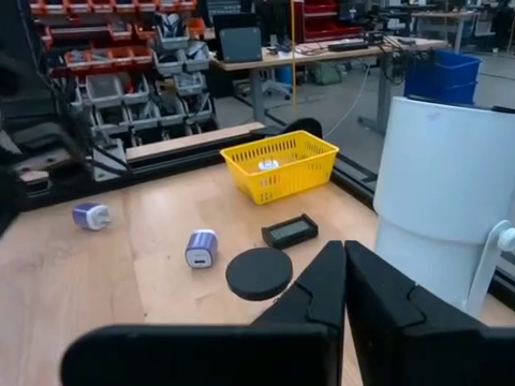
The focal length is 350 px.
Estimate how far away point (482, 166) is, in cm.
23.1
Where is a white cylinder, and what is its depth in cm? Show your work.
Position in the image: (452, 214)
Edge pixels: (375, 196), (509, 215)
Apparent span = √((509 - 375)² + (215 - 196)²) = 135 px
Actual span ≈ 9.8 cm
Distance from the camera = focal length · actual span / apparent span = 350 · 9.8 / 135 = 25.4 cm
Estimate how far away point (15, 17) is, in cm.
44.0
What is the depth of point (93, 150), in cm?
59.3
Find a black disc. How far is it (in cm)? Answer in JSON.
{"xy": [259, 272], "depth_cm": 24.2}
